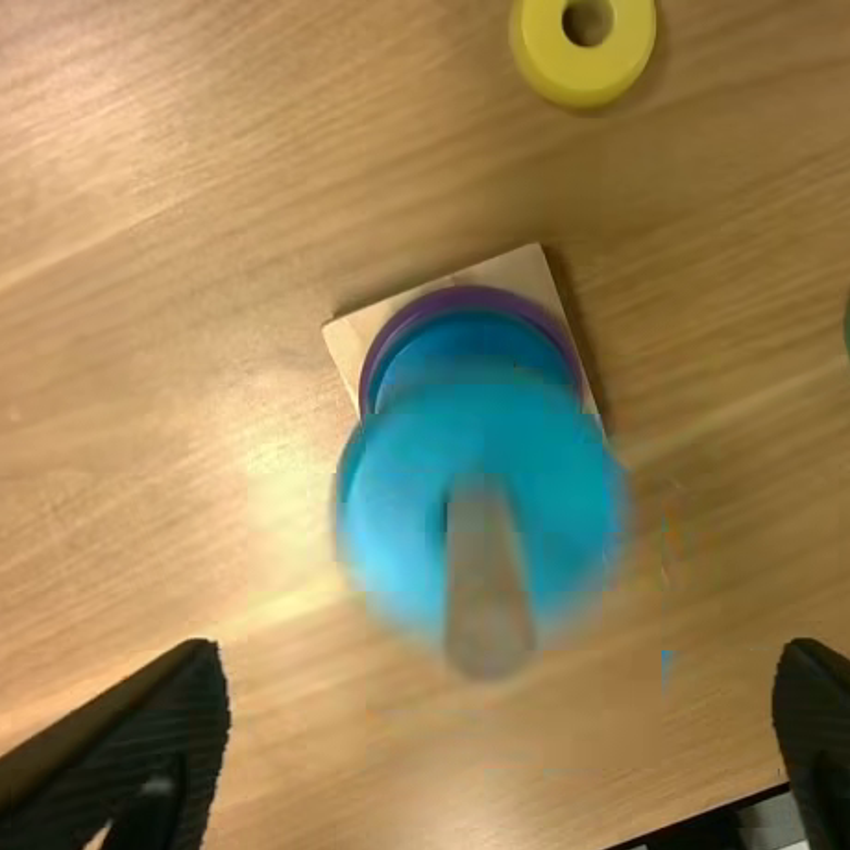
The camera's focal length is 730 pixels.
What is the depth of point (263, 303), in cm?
27.3
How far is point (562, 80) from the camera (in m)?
0.237
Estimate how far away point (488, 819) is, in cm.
34.3
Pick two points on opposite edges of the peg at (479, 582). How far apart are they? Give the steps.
Actual size ≈ 1.3 cm
Endpoints: (446, 582), (522, 582)
Size in the image = 522 − 446 = 76 px
